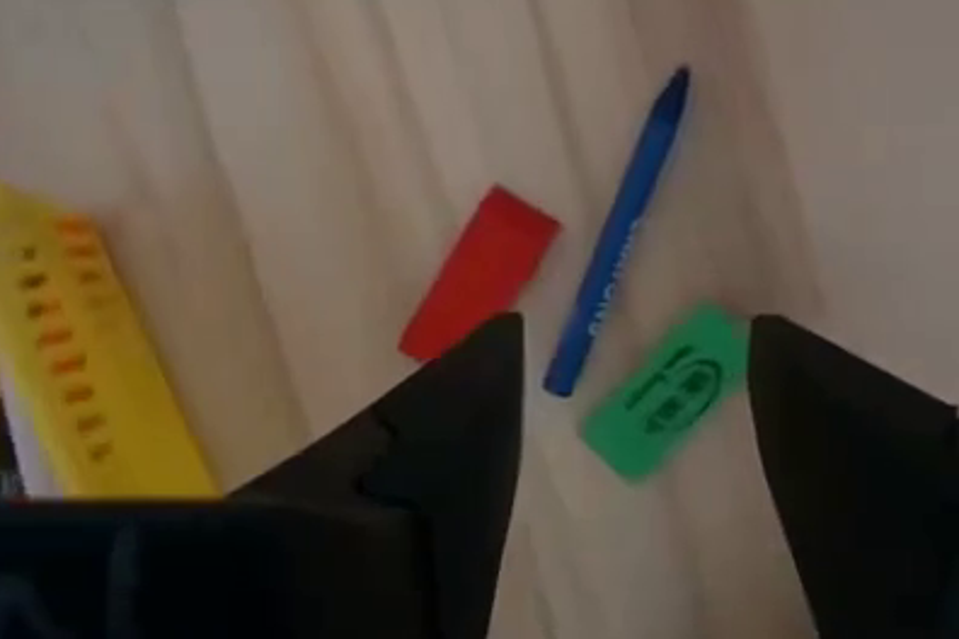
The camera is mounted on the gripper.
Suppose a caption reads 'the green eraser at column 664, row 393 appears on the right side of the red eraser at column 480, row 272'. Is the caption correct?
yes

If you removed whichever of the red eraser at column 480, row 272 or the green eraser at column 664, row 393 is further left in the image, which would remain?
the green eraser

